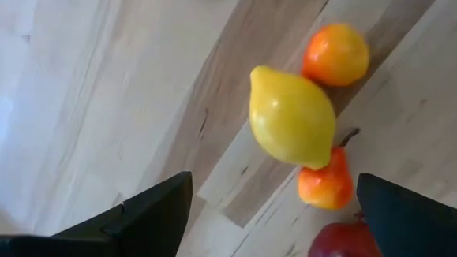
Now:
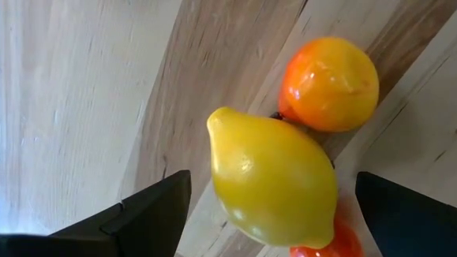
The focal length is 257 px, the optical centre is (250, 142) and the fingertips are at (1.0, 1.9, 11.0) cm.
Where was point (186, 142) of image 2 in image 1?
[227, 97]
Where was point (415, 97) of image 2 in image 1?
[395, 73]
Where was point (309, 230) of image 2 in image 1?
[313, 154]
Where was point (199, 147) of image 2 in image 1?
[235, 103]
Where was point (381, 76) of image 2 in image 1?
[372, 55]
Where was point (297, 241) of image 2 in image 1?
[305, 162]
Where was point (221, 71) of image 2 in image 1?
[263, 42]
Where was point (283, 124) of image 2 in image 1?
[304, 78]
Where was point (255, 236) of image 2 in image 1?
[278, 155]
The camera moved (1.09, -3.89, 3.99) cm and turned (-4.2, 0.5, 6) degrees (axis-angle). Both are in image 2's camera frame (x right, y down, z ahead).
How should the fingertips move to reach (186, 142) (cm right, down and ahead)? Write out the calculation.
In image 1: (227, 97)
Lens distortion: small
With the camera's turn undone = (227, 97) rotated by (4.2, -0.5, -6) degrees = (219, 80)
Parallax in y = 80 - 142 = -62 px
Pixels from centre = 80 - 142 = -62 px
Depth = (focal length × move down - pixels from centre × move ahead) / parallax = (257 × (-3.89) - (-62) × 3.99) / (-62) = (-999.73 - (-247.38)) / (-62) = -752.35 / (-62) = 12.1 cm
Right of the camera = (x - centre x) × depth / focal length = (186 - 250) × 12.1 / 257 = -3.0 cm
Down from the camera = (y - centre y) × depth / focal length = (142 - 142) × 12.1 / 257 = 0.0 cm
Offset = (right, down, depth) - fingertips = (-3.0, 0.0, 12.1) - (1.0, 1.9, 11.0) = (-4.0, -1.9, 1.1) cm
Between the fingers? no
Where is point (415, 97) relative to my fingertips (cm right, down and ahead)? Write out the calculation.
In image 1: (395, 73)
Lens distortion: small
With the camera's turn undone = (395, 73) rotated by (4.2, -0.5, -6) degrees = (386, 38)
Parallax in y = 38 - 97 = -59 px
Pixels from centre = 38 - 142 = -104 px
Depth = (focal length × move down - pixels from centre × move ahead) / parallax = (257 × (-3.89) - (-104) × 3.99) / (-59) = (-999.73 - (-414.96)) / (-59) = -584.77 / (-59) = 9.9 cm
Right of the camera = (x - centre x) × depth / focal length = (415 - 250) × 9.9 / 257 = 6.4 cm
Down from the camera = (y - centre y) × depth / focal length = (97 - 142) × 9.9 / 257 = -1.7 cm
Offset = (right, down, depth) - fingertips = (6.4, -1.7, 9.9) - (1.0, 1.9, 11.0) = (5.4, -3.6, -1.1) cm
Between the fingers? no
